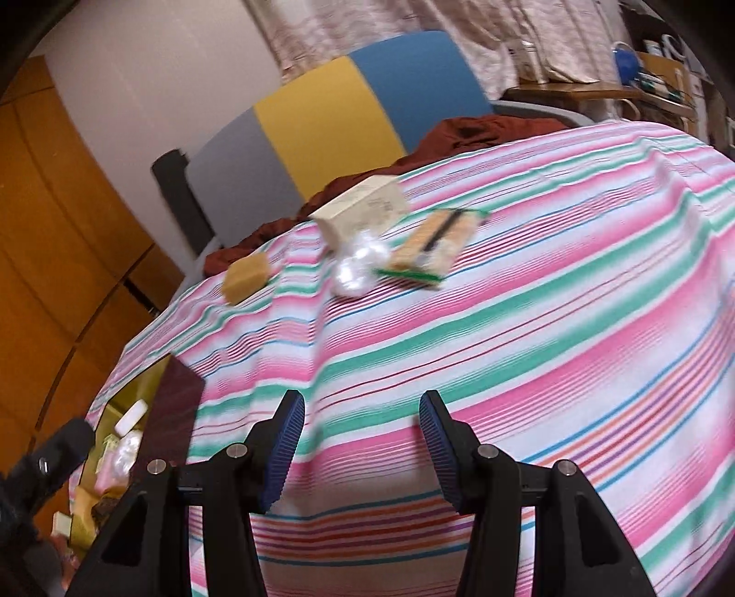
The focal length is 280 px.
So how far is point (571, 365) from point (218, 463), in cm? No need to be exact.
17 centimeters
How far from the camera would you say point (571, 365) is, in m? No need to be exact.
0.12 meters
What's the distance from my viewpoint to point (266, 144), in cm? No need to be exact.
78 centimeters
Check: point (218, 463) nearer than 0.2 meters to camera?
yes
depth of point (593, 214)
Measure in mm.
181 millimeters
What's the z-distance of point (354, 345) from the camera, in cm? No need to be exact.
21 centimeters
